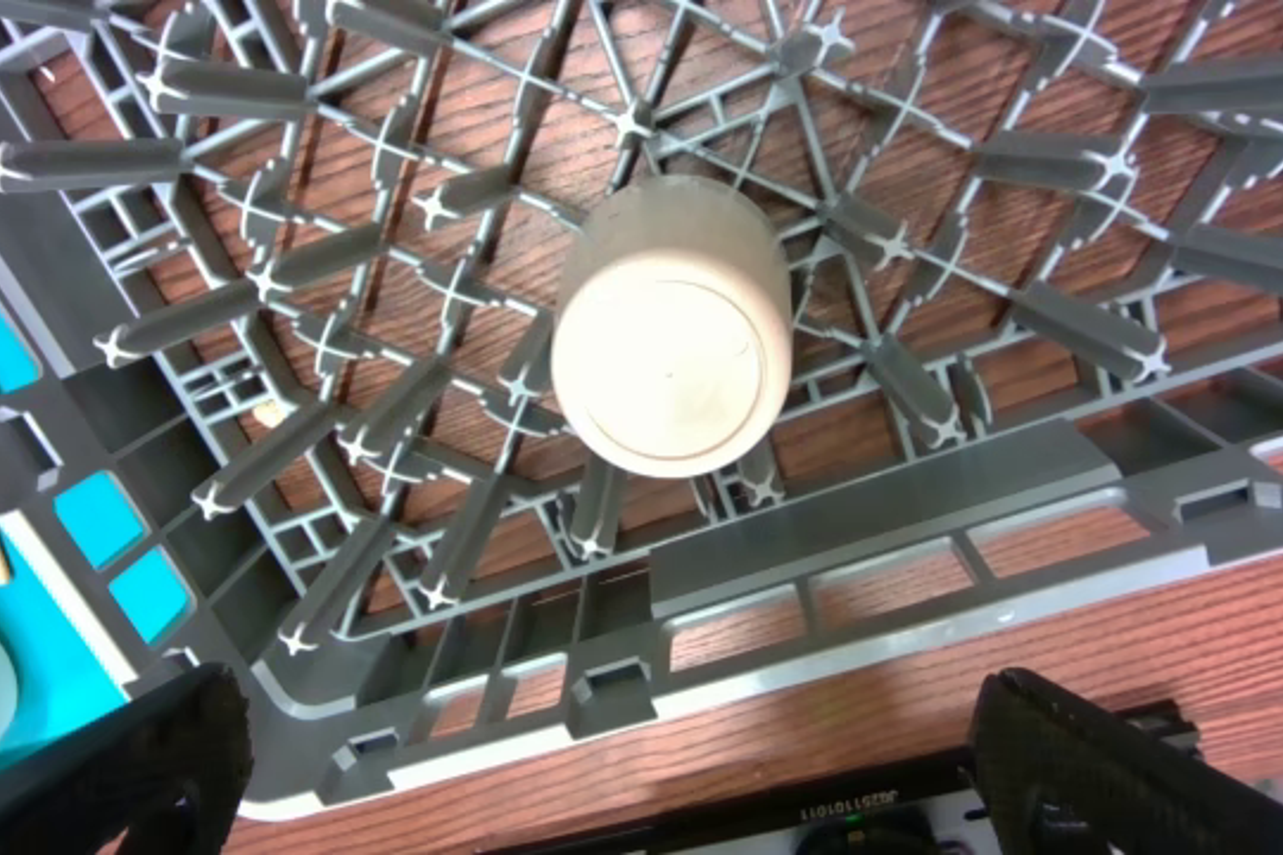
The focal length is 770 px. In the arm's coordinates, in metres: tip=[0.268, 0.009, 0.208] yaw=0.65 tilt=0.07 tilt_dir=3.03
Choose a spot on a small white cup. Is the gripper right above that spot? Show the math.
Small white cup: pixel (673, 324)
Spot straight below the gripper: (634, 422)
Gap right in the picture ≈ 0.008 m
Gap up in the picture ≈ 0.024 m
Picture right, in the arm's axes = (cos(yaw), sin(yaw)) = (cos(0.65), sin(0.65)) = (0.796, 0.605)
Picture up, in the arm's axes = (-sin(yaw), cos(yaw)) = (-0.605, 0.796)
Move = gap right × picture right + gap up × picture up = 0.008 × (0.796, 0.605) + 0.024 × (-0.605, 0.796) = (-0.008, 0.024) m
Target = tip + move = (0.268, 0.009) + (-0.008, 0.024) = (0.260, 0.033) m
Distance to move = √((-0.008)² + 0.024²) = 0.025 m
Lined up (within 0.02 m)? 0.025 ≥ 0.02, so no
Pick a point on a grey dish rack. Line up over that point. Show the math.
Grey dish rack: pixel (526, 651)
Spot straight below the gripper: (634, 422)
Gap right in the picture ≈ -0.042 m
Gap up in the picture ≈ -0.123 m
Picture right, in the arm's axes = (cos(yaw), sin(yaw)) = (cos(0.65), sin(0.65)) = (0.796, 0.605)
Picture up, in the arm's axes = (-sin(yaw), cos(yaw)) = (-0.605, 0.796)
Move = gap right × picture right + gap up × picture up = -0.042 × (0.796, 0.605) + (-0.123) × (-0.605, 0.796) = (0.041, -0.123) m
Target = tip + move = (0.268, 0.009) + (0.041, -0.123) = (0.309, -0.114) m
Distance to move = √(0.041² + (-0.123)²) = 0.130 m
Lined up already (within 0.02 m)? 0.130 ≥ 0.02, so no
